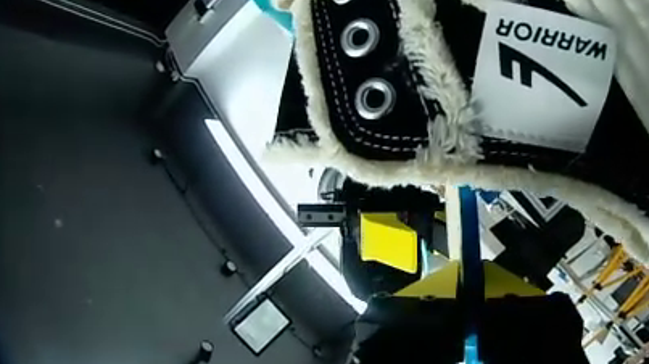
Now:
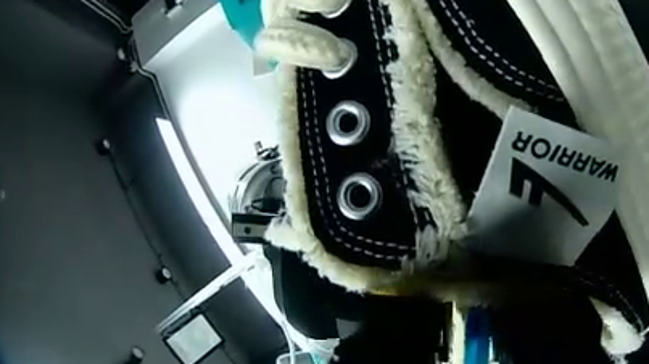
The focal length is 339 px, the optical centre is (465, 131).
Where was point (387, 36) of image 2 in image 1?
out of view
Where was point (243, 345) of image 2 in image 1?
[312, 325]
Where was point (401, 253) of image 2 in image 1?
[416, 144]
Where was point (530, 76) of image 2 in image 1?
out of view
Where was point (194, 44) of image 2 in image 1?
[232, 43]
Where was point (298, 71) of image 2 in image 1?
[312, 3]
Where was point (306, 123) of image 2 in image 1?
[323, 43]
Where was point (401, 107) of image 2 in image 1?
[406, 15]
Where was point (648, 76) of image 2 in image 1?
out of view
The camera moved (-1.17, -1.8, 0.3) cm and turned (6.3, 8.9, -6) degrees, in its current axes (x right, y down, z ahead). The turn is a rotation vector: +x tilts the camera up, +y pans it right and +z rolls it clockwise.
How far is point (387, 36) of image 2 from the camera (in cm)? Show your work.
Same point in image 1: out of view, so can't triangulate
Depth by eye ≈ 8.4 cm
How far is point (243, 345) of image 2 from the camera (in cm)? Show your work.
Same point in image 1: (312, 325)
Lens distortion: too large to triangulate
Depth by eye ≈ 247.3 cm
